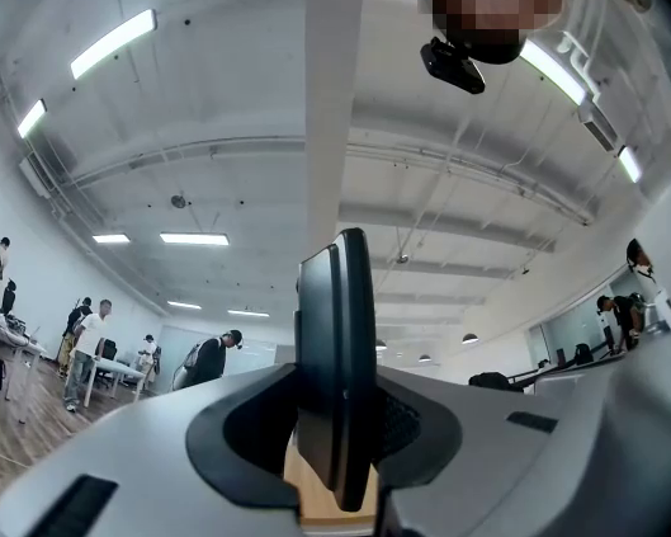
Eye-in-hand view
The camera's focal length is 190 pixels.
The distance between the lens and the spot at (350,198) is 9.8 ft.
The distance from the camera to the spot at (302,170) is 8.5 ft.
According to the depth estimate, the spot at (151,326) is 16.1 ft from the camera.
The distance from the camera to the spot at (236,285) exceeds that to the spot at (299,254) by 3.8 ft.
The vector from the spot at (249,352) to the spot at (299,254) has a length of 13.4 ft.
